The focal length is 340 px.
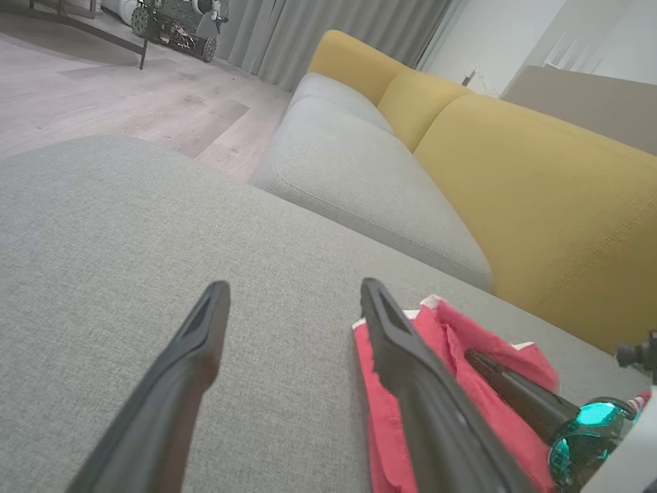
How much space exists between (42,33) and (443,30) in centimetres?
304.2

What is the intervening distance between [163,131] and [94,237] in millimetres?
1312

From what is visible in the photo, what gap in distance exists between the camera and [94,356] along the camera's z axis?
0.575ft

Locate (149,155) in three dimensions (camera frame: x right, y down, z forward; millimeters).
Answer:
(-226, -117, 406)

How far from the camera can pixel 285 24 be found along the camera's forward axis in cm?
325.9

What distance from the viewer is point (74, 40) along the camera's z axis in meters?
1.759

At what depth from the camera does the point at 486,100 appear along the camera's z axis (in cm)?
134.1

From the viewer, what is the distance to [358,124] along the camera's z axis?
129.1cm

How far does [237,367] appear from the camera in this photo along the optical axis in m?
0.213

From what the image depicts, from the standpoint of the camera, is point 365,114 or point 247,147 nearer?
point 247,147

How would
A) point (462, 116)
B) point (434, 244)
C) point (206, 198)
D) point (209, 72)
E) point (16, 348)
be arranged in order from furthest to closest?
point (209, 72), point (462, 116), point (434, 244), point (206, 198), point (16, 348)

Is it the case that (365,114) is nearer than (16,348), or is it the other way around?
(16,348)

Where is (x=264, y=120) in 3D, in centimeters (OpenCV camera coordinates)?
(-42.0, -82.3, 218.8)

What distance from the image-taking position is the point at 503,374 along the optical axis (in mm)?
279

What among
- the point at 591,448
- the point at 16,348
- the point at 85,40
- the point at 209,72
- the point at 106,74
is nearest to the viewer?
the point at 16,348

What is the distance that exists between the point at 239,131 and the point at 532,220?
1.477 meters

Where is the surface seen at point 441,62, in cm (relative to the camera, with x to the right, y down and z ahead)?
(89.5, -147.3, 281.1)

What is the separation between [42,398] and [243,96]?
8.735 ft

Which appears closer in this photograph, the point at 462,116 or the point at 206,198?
the point at 206,198

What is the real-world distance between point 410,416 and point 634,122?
1.376 metres

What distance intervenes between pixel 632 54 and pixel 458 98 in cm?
72.4

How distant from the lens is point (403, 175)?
3.116 feet

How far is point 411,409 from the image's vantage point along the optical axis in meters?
0.072
